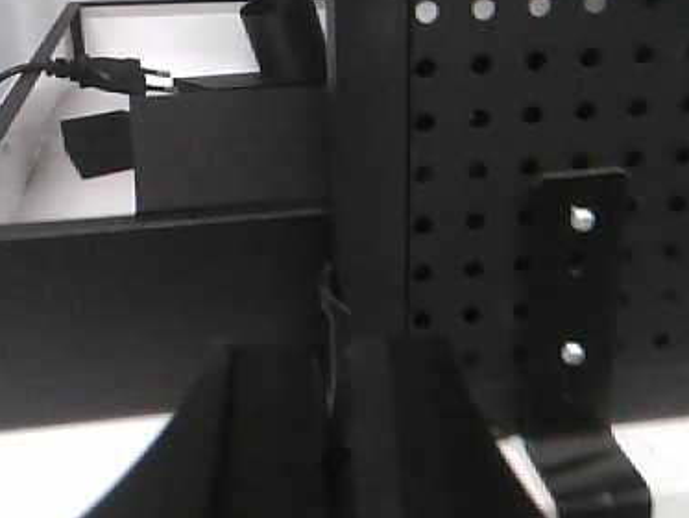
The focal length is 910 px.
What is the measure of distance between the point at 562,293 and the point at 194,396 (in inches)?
8.03

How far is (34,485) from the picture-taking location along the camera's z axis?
29.8 cm

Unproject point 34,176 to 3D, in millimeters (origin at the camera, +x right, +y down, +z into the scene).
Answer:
(-159, -42, 466)

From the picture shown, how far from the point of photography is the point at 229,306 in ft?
1.015

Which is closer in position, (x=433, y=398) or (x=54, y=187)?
(x=433, y=398)

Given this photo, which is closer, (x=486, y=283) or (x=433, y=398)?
(x=433, y=398)

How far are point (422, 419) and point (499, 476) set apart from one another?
12 millimetres

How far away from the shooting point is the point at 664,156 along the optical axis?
0.895 feet

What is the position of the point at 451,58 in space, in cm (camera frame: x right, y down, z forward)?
(3.0, -5.5, 24.9)

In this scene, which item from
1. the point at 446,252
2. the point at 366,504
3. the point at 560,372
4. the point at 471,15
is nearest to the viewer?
the point at 366,504

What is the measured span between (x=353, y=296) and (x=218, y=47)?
0.422m

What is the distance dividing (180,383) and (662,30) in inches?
7.57

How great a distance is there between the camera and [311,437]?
0.094 m

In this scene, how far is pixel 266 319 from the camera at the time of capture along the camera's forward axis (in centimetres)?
31.4

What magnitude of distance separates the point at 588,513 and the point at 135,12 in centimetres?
50.1

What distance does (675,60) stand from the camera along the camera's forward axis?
259mm

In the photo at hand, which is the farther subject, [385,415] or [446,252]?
[446,252]

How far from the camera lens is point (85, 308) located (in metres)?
0.301

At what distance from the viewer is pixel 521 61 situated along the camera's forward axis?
0.253 m

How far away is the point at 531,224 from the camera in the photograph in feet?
0.904

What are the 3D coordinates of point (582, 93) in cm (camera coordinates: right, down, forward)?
(6.8, -4.7, 26.0)

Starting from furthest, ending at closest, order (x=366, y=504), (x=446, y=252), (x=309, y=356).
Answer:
1. (x=446, y=252)
2. (x=309, y=356)
3. (x=366, y=504)

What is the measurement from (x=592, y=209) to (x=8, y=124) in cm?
26.3
